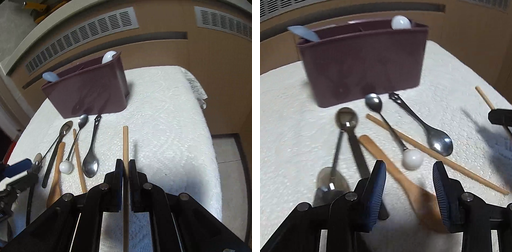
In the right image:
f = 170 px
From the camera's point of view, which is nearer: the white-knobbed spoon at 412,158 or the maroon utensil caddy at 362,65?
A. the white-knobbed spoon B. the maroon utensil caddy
A. the white-knobbed spoon
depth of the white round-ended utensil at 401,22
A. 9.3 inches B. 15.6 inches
A. 9.3 inches
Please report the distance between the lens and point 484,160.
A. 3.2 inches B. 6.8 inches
B. 6.8 inches
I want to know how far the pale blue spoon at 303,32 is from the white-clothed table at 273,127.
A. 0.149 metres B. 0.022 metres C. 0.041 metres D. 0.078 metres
A. 0.149 metres
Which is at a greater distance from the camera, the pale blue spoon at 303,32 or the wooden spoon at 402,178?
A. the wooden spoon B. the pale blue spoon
B. the pale blue spoon
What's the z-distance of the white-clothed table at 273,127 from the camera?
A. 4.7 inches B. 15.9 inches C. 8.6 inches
C. 8.6 inches
